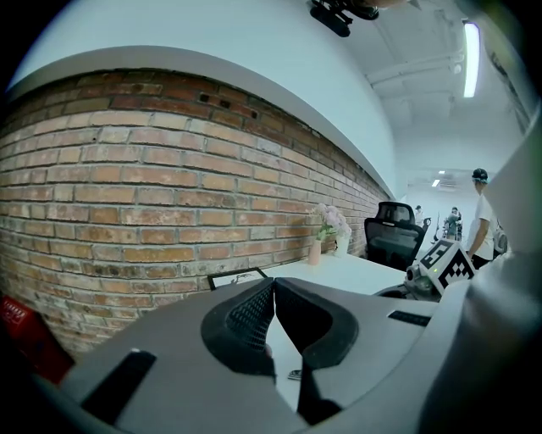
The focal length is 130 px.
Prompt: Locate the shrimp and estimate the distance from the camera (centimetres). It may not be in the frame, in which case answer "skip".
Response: skip

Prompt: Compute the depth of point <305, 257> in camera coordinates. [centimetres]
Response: 66.4

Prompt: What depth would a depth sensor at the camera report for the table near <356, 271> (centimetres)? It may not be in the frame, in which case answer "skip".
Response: 51.5

